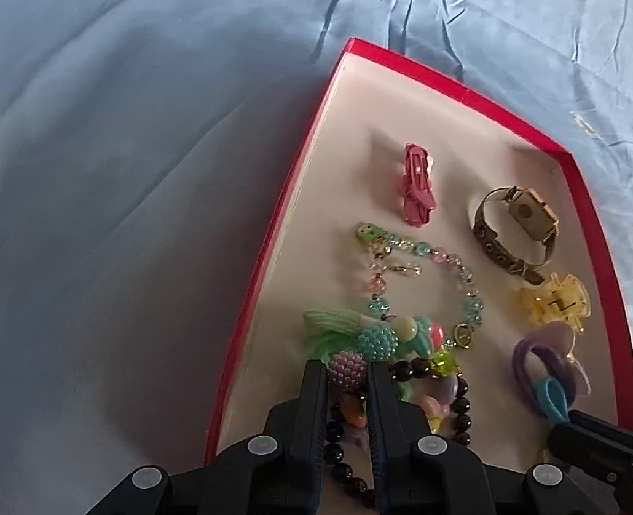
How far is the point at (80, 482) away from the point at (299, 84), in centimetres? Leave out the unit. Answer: 24.6
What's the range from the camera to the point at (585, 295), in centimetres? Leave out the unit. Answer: 16.2
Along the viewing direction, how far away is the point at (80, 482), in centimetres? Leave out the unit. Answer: 8.7
